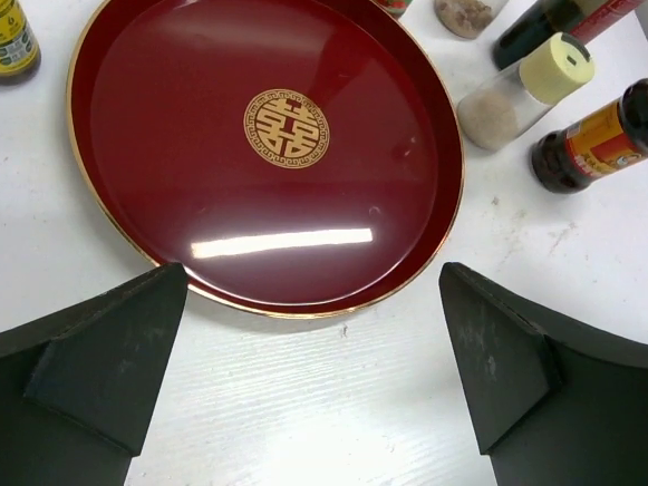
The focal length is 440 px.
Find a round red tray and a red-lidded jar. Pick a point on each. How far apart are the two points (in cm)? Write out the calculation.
Round red tray: pixel (264, 135), depth ≈ 33.7 cm
Red-lidded jar: pixel (644, 124), depth ≈ 34.3 cm
Offset in the image plane ≈ 30.1 cm
Depth offset = 34.3 - 33.7 = 0.6 cm
Straight-line distance = √(offset in the image plane² + depth offset²) = √(30.1² + 0.6²) = 30.1 cm
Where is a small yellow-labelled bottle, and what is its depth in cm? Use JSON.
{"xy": [7, 46], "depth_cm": 25.2}
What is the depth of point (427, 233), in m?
0.36
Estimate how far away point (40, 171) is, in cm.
27.4
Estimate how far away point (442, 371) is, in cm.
33.7
